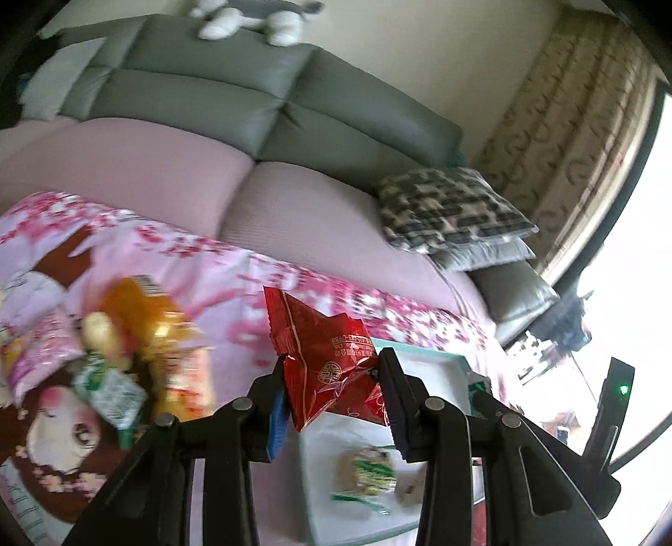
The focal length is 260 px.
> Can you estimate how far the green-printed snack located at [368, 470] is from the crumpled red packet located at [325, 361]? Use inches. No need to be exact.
Roughly 7 inches.
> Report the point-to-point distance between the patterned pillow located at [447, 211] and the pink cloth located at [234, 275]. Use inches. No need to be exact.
Close to 21 inches.
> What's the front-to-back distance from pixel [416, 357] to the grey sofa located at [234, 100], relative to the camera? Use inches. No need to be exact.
It's 14 inches farther away.
